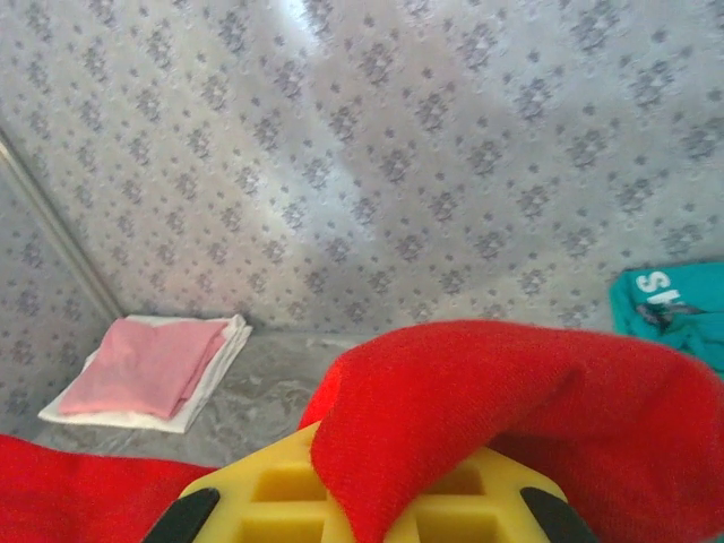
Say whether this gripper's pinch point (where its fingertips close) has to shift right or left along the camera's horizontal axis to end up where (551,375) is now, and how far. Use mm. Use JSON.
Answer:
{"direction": "right", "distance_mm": 33}

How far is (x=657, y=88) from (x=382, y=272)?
0.415 m

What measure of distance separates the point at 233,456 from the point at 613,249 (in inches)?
23.16

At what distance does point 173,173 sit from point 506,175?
502 millimetres

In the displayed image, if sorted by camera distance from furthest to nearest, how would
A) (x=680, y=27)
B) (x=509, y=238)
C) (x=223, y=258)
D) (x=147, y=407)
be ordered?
(x=223, y=258) > (x=147, y=407) > (x=509, y=238) > (x=680, y=27)

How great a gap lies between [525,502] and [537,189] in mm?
550

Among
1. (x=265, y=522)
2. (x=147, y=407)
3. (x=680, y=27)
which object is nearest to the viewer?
(x=265, y=522)

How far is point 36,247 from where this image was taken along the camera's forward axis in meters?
0.796

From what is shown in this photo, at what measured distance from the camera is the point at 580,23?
441 millimetres

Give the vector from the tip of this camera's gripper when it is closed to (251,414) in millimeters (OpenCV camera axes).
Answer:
(-172, 183, 580)

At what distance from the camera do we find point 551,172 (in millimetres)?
537

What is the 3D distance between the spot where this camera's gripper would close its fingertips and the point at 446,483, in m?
0.025

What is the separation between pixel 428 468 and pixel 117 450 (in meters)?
0.762

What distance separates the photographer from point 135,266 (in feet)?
2.819

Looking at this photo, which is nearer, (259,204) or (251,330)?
(259,204)

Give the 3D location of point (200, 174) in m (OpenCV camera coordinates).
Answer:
(-0.253, -0.151, 0.684)

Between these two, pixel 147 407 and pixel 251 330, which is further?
pixel 251 330

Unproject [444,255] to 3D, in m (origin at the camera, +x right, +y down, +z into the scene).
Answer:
(0.118, -0.025, 0.651)

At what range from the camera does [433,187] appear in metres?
0.591

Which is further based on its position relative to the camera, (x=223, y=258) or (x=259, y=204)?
(x=223, y=258)

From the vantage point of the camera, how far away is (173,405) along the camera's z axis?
2.258 ft

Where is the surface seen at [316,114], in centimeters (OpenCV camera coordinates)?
(-6.2, -20.5, 57.5)

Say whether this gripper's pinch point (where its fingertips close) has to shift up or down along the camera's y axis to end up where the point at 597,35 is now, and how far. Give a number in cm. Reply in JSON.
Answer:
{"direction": "up", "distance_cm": 27.5}

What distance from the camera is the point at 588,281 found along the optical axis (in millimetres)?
610

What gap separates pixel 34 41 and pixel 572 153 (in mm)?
746

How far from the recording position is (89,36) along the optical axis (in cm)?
59.5

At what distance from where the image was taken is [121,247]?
835 mm
